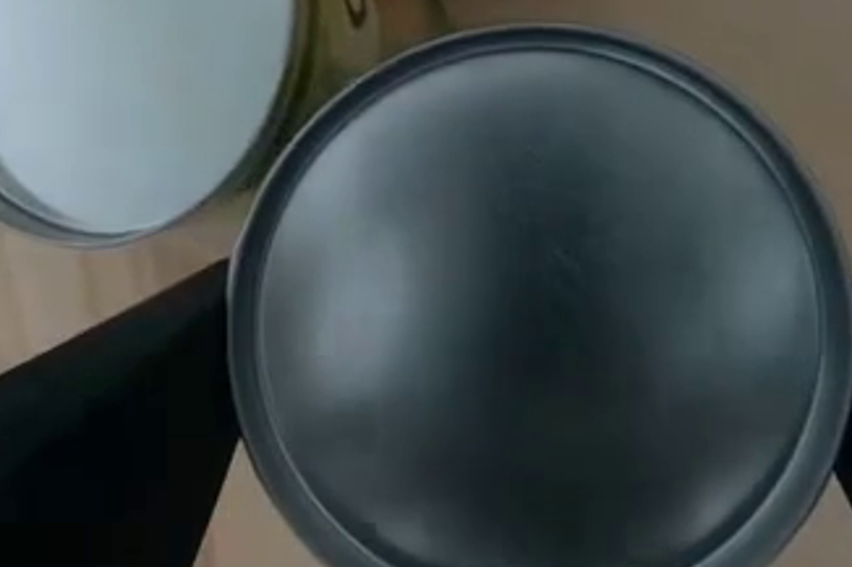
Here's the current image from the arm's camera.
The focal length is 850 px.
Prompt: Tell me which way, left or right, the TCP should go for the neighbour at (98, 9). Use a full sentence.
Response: In the photo, the neighbour at (98, 9) is found to the left of the gripper.

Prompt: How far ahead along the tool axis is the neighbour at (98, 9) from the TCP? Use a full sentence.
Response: Measured along the approach axis, the fingertips are short of the neighbour at (98, 9) by 0.8 in.

